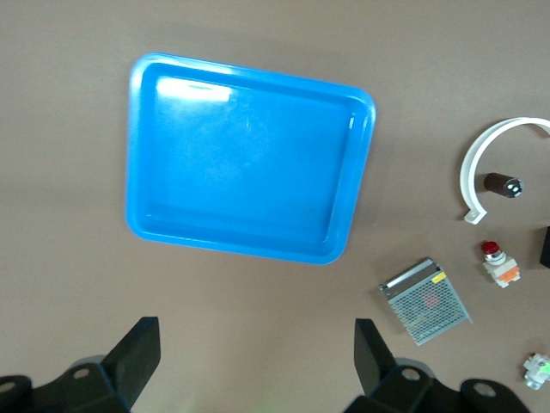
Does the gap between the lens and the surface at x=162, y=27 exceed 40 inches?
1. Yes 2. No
2
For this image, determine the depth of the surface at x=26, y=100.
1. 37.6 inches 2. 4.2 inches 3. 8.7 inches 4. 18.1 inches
4
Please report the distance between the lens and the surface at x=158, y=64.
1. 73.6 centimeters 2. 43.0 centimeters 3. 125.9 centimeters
2
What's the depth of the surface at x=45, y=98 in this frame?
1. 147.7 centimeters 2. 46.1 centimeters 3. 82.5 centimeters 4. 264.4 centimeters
2
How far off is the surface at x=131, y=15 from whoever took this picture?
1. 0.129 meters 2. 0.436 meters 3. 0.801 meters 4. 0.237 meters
2
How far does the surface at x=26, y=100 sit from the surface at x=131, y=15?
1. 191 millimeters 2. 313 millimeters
1
